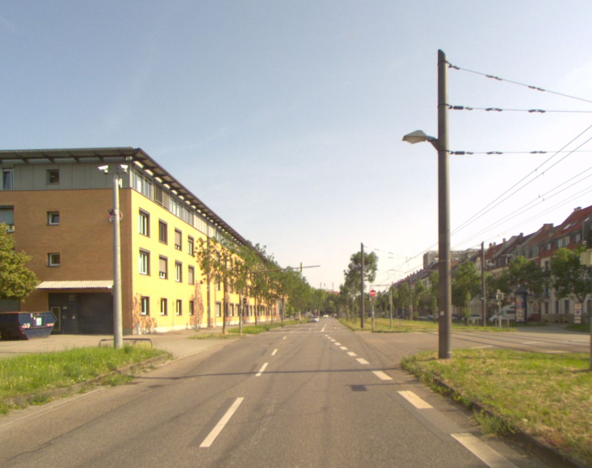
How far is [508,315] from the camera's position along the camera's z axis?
190 ft

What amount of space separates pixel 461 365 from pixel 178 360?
1085 centimetres

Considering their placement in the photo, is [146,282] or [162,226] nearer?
[146,282]

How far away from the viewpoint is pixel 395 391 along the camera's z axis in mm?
8499

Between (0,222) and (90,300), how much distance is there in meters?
8.94

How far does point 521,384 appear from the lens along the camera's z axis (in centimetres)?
797

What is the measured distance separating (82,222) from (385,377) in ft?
96.1

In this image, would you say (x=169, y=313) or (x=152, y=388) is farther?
(x=169, y=313)

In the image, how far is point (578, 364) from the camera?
435 inches

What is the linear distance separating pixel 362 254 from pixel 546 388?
37961mm

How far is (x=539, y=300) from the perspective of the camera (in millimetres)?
65842

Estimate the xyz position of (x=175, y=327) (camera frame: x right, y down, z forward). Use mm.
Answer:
(-11379, 8883, 39114)

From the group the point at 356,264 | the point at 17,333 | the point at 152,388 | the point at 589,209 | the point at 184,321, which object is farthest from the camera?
the point at 589,209

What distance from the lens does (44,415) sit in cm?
746

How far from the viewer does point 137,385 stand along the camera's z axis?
11.0m

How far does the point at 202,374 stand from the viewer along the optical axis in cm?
1231

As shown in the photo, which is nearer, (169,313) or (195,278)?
(169,313)

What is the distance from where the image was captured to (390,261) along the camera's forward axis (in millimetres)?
40936

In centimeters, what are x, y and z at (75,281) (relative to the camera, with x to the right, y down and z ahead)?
(-1654, 376, 3211)

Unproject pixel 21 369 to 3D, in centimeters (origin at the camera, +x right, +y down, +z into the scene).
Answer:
(-748, 372, 1120)

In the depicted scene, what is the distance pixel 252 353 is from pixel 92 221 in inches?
811

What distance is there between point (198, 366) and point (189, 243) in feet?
103

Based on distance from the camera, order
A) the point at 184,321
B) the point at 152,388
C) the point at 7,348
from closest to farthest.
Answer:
the point at 152,388
the point at 7,348
the point at 184,321
